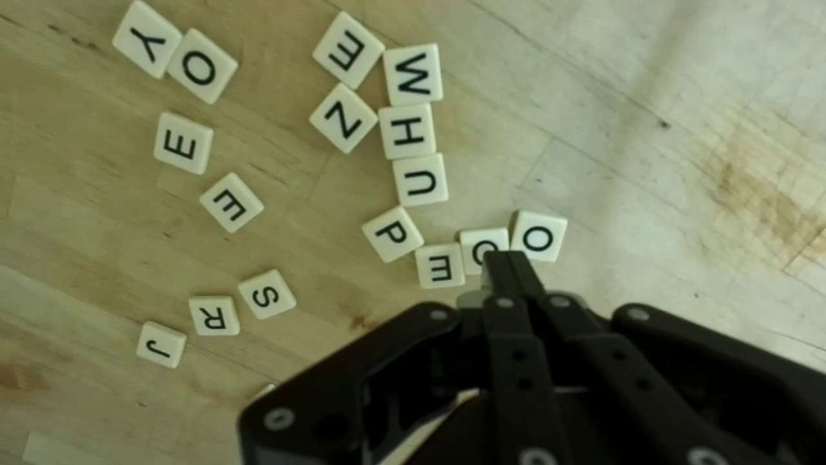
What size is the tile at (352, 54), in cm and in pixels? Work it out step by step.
Actual size ~ 1.9 cm
Endpoints: (325, 33), (371, 68)
Apparent size = sqrt((371 - 325)**2 + (68 - 33)**2) = 58 px
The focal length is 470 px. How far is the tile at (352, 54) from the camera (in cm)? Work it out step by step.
Depth = focal length * actual size / apparent size = 470 * 1.9 / 58 = 15.4 cm
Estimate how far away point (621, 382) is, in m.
0.089
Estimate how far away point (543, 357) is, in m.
0.097
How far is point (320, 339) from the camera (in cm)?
21.4
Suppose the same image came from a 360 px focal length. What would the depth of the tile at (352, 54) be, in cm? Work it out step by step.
Depth = focal length * actual size / apparent size = 360 * 1.9 / 58 = 11.8 cm
